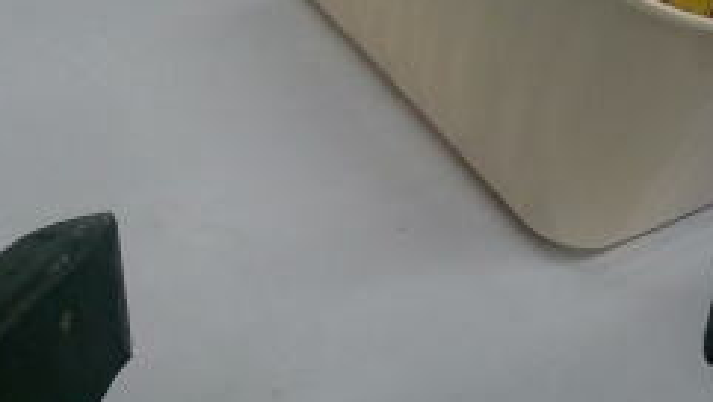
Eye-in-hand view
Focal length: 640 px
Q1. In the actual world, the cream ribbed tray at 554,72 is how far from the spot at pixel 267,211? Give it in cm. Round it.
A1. The distance is about 15 cm.

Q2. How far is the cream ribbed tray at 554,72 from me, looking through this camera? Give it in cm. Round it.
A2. I'd estimate 27 cm.

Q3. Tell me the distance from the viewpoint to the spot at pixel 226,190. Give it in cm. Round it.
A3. It's roughly 32 cm from the lens.

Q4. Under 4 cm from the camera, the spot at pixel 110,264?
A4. No

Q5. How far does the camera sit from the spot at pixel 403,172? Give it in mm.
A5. I'd say 344 mm.

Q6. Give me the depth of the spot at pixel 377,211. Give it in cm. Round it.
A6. I'd estimate 32 cm.

